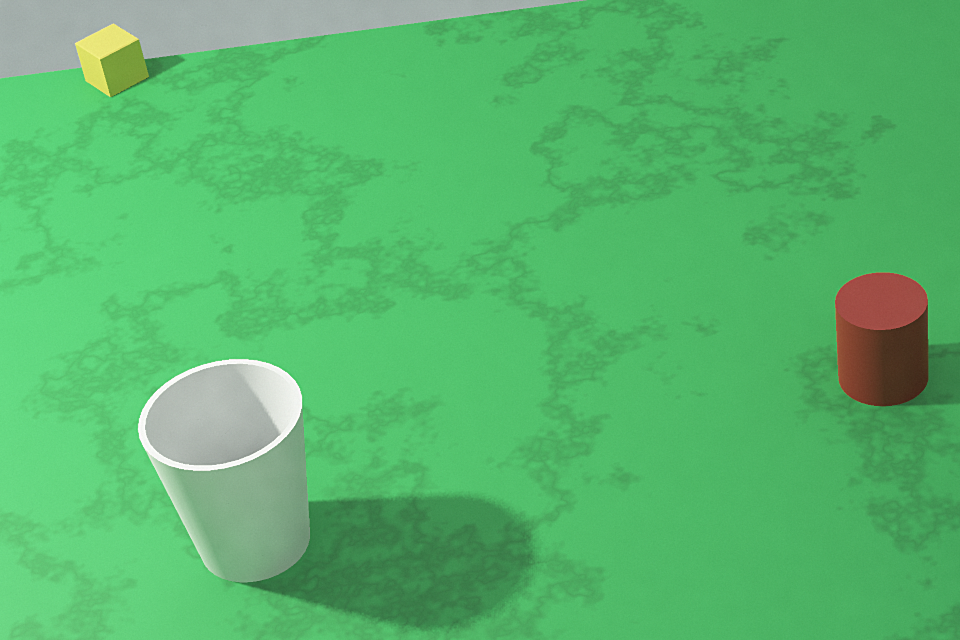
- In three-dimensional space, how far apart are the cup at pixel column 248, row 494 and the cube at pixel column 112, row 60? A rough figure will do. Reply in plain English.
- Looks like 45 cm.
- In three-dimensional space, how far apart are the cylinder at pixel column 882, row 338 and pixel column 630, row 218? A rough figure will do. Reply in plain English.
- Looks like 20 cm.
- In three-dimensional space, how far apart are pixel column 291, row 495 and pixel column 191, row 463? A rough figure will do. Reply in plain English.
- Looks like 6 cm.
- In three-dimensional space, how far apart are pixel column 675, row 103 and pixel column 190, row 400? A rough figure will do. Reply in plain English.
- Looks like 38 cm.
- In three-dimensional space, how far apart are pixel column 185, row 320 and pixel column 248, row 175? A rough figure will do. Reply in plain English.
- Looks like 13 cm.
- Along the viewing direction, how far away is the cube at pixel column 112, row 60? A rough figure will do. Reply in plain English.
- Roughly 134 cm.
